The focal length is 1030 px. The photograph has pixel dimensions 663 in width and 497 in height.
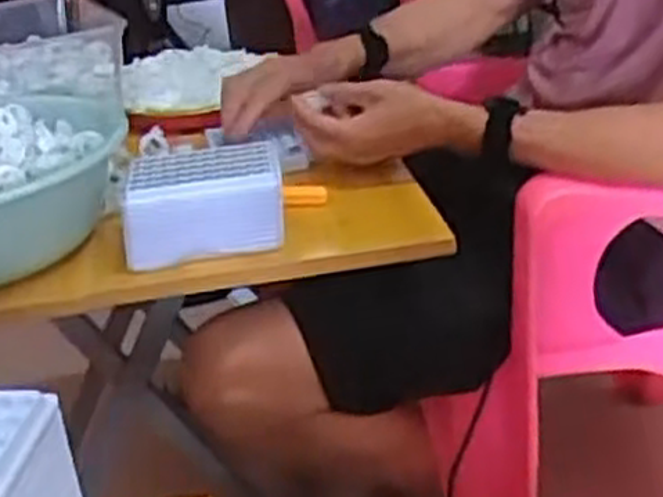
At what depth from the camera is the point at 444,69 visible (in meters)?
1.227

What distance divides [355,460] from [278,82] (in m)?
0.375

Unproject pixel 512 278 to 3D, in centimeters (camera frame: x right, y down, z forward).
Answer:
(16.1, 2.6, 93.7)

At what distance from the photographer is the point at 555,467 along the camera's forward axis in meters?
1.356

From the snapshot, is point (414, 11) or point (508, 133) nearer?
point (508, 133)

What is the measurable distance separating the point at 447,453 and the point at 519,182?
0.277m

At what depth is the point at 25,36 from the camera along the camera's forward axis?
114.2cm

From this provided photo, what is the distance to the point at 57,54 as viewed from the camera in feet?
3.549

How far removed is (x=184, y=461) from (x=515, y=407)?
0.355m

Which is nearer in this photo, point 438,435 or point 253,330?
point 253,330

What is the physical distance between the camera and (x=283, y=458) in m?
0.934

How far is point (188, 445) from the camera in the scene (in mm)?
1106

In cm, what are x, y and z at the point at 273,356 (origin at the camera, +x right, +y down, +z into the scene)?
(-5.1, 9.2, 89.4)

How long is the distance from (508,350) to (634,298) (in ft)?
0.425

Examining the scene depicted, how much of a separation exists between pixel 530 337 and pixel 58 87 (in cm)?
52.0

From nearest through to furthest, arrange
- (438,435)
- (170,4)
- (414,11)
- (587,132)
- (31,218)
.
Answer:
(31,218)
(587,132)
(438,435)
(414,11)
(170,4)

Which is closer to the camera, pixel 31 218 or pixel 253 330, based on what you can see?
pixel 31 218

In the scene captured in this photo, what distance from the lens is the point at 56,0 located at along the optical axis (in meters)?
1.196

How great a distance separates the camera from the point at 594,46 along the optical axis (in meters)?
1.033

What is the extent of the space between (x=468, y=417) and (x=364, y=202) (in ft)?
0.781

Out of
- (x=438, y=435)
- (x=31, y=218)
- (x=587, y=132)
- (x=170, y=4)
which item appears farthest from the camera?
(x=170, y=4)

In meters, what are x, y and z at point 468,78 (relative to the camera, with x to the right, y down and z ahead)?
(0.167, -0.208, 1.257)

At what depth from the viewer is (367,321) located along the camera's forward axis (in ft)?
3.038
